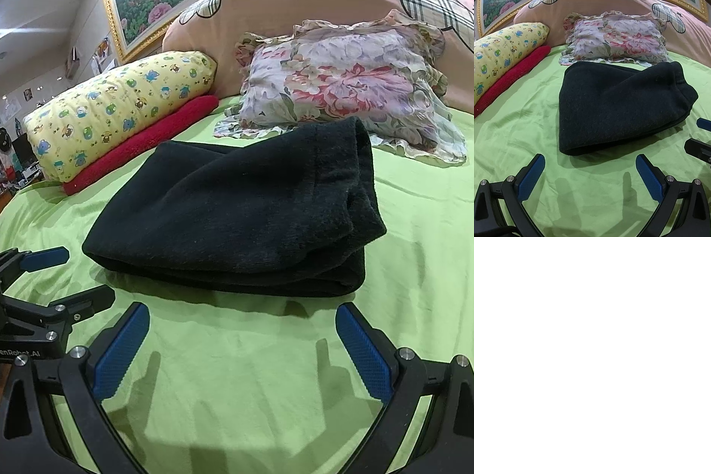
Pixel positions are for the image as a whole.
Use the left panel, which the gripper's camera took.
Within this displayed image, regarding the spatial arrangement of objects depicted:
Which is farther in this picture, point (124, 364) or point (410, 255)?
point (410, 255)

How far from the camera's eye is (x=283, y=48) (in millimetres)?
334

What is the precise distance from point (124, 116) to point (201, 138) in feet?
0.64

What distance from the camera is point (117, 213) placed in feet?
0.69

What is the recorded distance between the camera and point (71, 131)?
35.9 cm

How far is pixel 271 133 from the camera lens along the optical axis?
36.1 centimetres

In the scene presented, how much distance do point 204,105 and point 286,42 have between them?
0.28 m

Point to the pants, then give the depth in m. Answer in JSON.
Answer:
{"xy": [245, 212], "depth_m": 0.157}

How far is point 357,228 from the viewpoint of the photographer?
0.365 feet

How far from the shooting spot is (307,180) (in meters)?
0.15

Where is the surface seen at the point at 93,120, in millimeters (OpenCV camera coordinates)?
(-313, -252, 386)

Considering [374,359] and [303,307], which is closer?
[374,359]

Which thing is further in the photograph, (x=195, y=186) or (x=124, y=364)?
(x=195, y=186)

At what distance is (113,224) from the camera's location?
0.664 ft

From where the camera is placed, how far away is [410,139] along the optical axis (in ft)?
0.80

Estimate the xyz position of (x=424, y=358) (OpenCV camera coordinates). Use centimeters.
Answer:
(11.4, 7.4, 9.1)

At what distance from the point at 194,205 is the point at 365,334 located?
14.5cm

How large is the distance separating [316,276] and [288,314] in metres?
0.04
